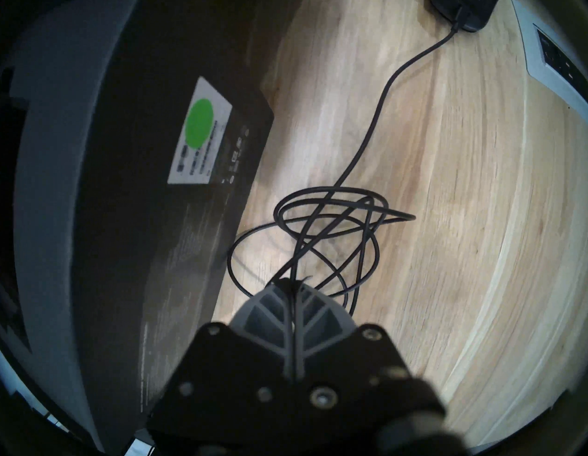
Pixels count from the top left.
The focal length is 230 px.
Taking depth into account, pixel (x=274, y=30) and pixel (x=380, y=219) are 18.3 cm apart.
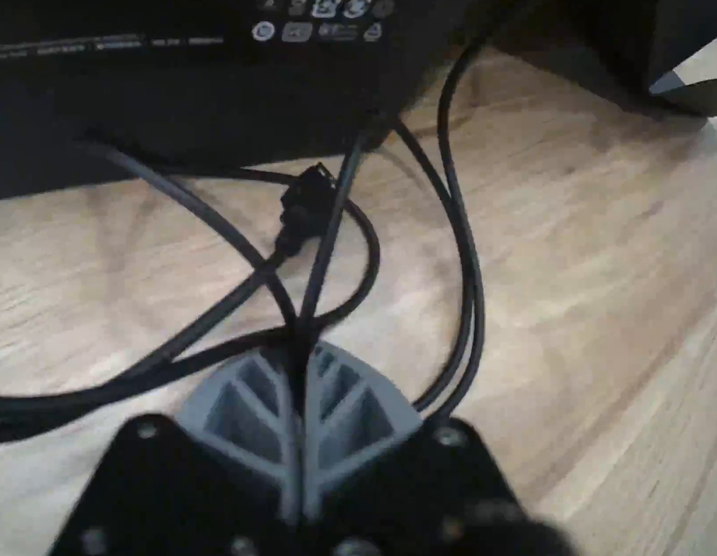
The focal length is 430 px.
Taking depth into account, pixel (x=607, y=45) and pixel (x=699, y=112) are 11.4 cm apart.
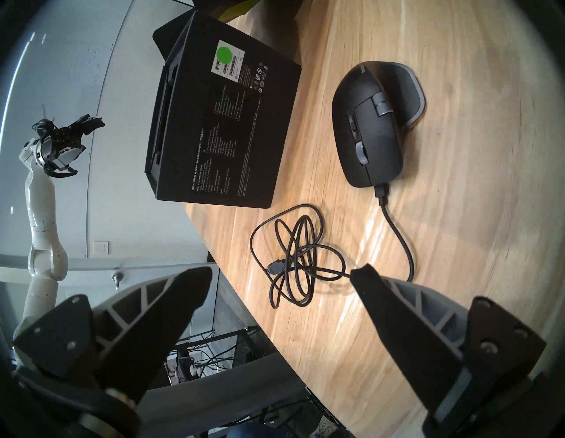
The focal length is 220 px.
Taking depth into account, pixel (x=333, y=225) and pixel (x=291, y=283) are 10.0 cm apart.
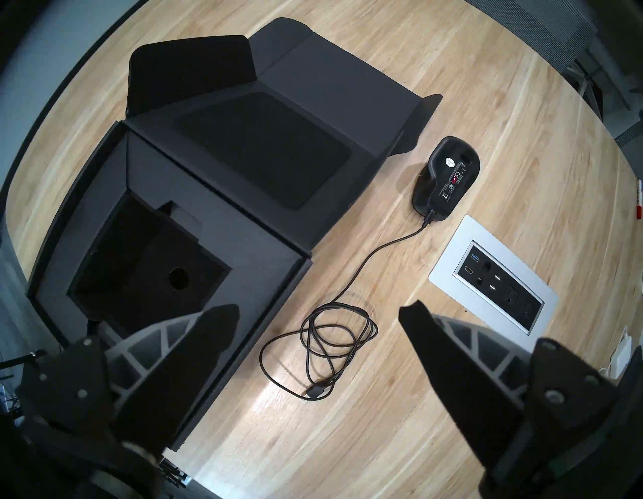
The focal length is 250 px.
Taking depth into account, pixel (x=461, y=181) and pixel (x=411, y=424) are 36.3 cm apart.
